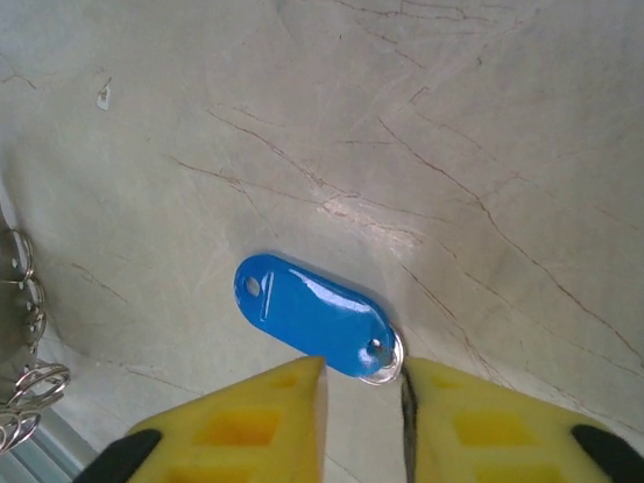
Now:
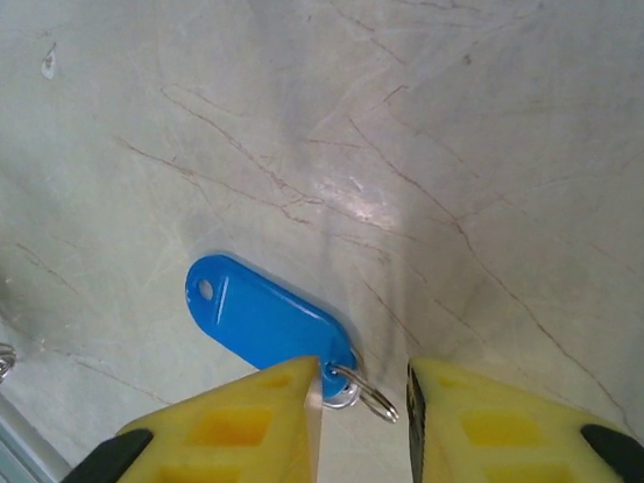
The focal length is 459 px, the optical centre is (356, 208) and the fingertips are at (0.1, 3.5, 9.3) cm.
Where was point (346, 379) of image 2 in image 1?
[387, 355]
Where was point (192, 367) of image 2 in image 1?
[242, 361]
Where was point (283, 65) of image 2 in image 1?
[319, 79]
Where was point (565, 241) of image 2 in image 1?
[575, 208]
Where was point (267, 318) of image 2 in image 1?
[311, 306]
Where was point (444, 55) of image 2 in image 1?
[458, 58]
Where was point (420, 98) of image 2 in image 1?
[441, 96]
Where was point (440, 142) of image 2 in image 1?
[460, 133]
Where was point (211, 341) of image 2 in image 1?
[260, 334]
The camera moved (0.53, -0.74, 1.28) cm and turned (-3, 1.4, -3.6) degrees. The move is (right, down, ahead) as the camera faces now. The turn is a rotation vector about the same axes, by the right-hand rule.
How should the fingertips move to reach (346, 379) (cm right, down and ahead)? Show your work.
Same point in image 1: (387, 355)
Lens distortion: small
With the camera's turn undone = (387, 355) rotated by (3, -1.4, 3.6) degrees = (367, 330)
Shift in y = 330 - 379 = -49 px
Pixels from centre = 330 - 208 = 122 px
Depth = (focal length * move down - pixels from centre * move ahead) / shift = (459 * (-0.74) - 122 * 1.28) / (-49) = (-339.66 - 156.16) / (-49) = -495.82 / (-49) = 10.1 cm
Right of the camera = (x - centre x) * depth / focal length = (346 - 356) * 10.1 / 459 = -0.2 cm
Down from the camera = (y - centre y) * depth / focal length = (379 - 208) * 10.1 / 459 = 3.8 cm
Offset = (right, down, depth) - fingertips = (-0.2, 3.8, 10.1) - (0.1, 3.5, 9.3) = (-0.3, 0.3, 0.8) cm
Would the fingertips close on that exact spot? maybe
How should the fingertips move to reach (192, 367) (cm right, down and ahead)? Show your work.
Same point in image 1: (242, 361)
Lens distortion: small
With the camera's turn undone = (242, 361) rotated by (3, -1.4, 3.6) degrees = (223, 328)
Shift in y = 328 - 367 = -39 px
Pixels from centre = 328 - 208 = 120 px
Depth = (focal length * move down - pixels from centre * move ahead) / shift = (459 * (-0.74) - 120 * 1.28) / (-39) = (-339.66 - 153.6) / (-39) = -493.26 / (-39) = 12.6 cm
Right of the camera = (x - centre x) * depth / focal length = (192 - 356) * 12.6 / 459 = -4.5 cm
Down from the camera = (y - centre y) * depth / focal length = (367 - 208) * 12.6 / 459 = 4.4 cm
Offset = (right, down, depth) - fingertips = (-4.5, 4.4, 12.6) - (0.1, 3.5, 9.3) = (-4.6, 0.9, 3.3) cm
Would the fingertips close on that exact spot? no
